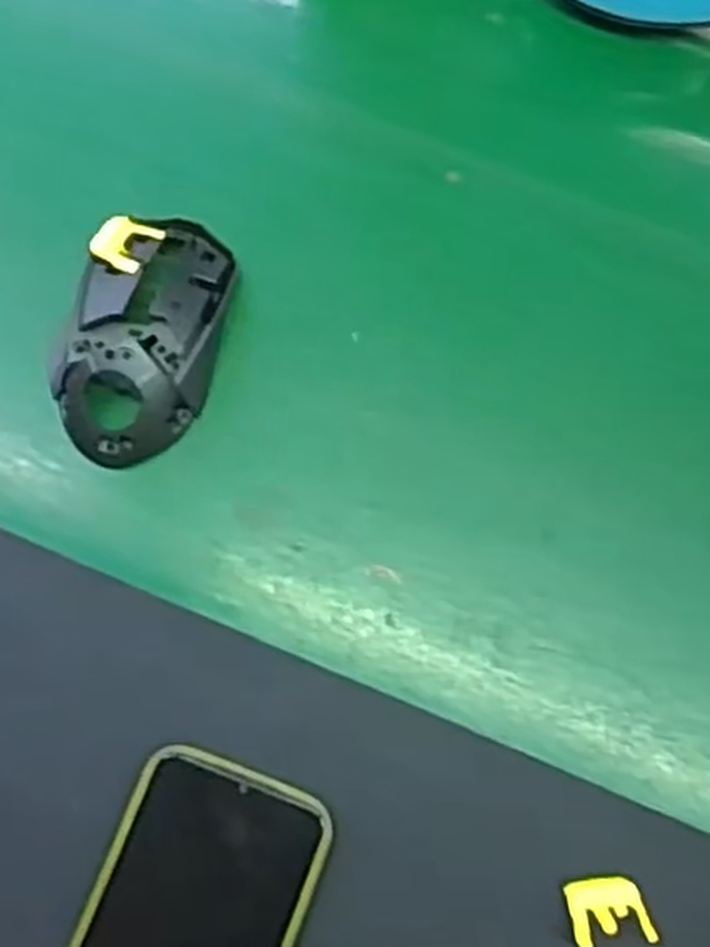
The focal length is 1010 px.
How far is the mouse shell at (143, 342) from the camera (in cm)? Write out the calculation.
Endpoints: (176, 219), (104, 467)
Real size ≈ 11.6 cm
Apparent size = √((176 - 104)² + (467 - 219)²) = 258 px
Depth = focal length · real size / apparent size = 1010 · 11.6 / 258 = 45.4 cm
